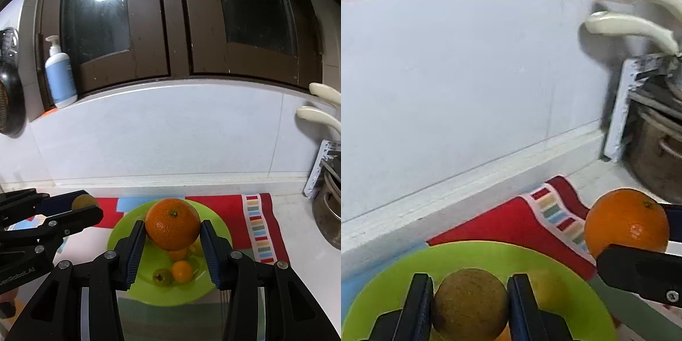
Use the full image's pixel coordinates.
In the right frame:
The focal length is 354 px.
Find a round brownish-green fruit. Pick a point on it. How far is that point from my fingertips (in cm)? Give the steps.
Where the fingertips would meet: pixel (468, 285), depth ≈ 13.1 cm
Round brownish-green fruit: pixel (470, 307), depth ≈ 10.6 cm
Ahead = object depth - fingertip depth = 10.6 - 13.1 = -2.5 cm
Right of the fingertips ≈ 0.1 cm
Down from the fingertips ≈ 0.0 cm
Straight-line distance = sqrt(ahead^2 + right^2 + down^2) = sqrt((-2.5)^2 + 0.1^2 + 0.0^2) = 2.5 cm
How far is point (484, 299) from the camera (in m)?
0.11
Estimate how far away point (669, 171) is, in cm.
42.3
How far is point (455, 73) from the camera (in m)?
0.30
